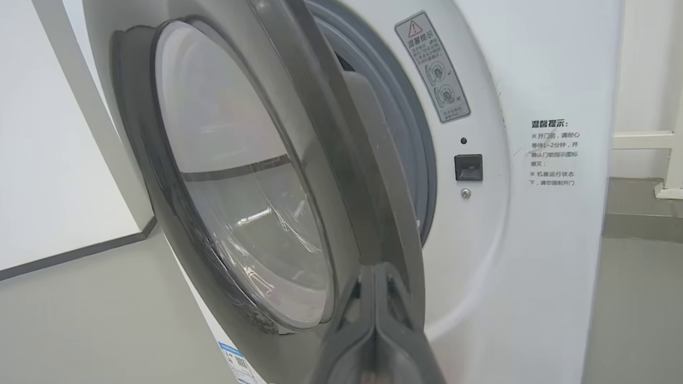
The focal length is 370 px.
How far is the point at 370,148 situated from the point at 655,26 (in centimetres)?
92.8

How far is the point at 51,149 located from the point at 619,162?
5.554ft

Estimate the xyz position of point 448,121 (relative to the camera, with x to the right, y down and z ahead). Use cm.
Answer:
(8.1, -5.3, 27.5)

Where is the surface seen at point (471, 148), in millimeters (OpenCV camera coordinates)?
(98, -32, 272)

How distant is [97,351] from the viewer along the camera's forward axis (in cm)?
86.2

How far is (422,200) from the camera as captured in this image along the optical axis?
1.021ft

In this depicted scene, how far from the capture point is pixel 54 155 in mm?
1259

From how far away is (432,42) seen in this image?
0.845 feet

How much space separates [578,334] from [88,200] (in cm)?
151.6

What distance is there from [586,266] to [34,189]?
62.37 inches

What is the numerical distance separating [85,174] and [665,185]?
5.599ft

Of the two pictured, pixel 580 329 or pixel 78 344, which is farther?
pixel 78 344

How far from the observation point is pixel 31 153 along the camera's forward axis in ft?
4.053

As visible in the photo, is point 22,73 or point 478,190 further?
point 22,73

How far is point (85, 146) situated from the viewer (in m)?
1.284

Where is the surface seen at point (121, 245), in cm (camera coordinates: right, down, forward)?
(-85.3, 21.0, 144.4)

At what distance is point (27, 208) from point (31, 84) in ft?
1.355

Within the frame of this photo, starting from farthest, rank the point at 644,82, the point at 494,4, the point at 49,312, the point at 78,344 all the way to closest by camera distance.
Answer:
1. the point at 49,312
2. the point at 78,344
3. the point at 644,82
4. the point at 494,4

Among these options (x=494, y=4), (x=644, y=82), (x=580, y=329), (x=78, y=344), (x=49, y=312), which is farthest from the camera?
(x=49, y=312)

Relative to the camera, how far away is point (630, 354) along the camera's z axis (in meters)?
0.532

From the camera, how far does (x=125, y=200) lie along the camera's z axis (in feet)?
4.475

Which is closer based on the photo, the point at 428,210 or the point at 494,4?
the point at 494,4

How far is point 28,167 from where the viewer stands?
124.2 cm
